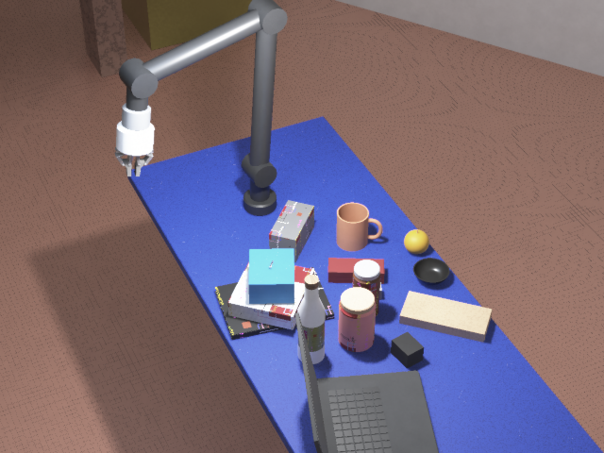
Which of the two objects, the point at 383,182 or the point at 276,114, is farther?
the point at 276,114

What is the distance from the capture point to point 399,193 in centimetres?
447.5

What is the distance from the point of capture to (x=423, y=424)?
259.8cm

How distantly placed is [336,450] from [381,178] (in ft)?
6.916

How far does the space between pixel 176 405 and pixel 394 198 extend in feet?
3.974

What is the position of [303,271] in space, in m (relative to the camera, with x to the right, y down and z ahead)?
(0.003, 0.105, 2.889)

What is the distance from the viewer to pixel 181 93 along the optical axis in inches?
195.26

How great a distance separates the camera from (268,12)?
108.94 inches

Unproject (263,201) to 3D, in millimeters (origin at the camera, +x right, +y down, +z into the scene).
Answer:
(-97, -63, 3123)

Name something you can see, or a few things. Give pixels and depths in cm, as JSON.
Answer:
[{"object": "box", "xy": [445, 316], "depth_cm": 282.1}, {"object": "bowl", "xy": [431, 271], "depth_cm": 297.0}]

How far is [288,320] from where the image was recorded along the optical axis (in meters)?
2.788

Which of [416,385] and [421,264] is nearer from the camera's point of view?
[416,385]

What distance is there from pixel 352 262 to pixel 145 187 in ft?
2.055

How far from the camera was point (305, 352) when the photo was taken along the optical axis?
97.93 inches

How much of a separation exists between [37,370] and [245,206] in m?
1.085

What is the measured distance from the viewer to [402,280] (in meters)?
2.951

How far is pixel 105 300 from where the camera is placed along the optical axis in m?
4.055

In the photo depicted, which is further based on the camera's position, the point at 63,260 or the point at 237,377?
the point at 63,260
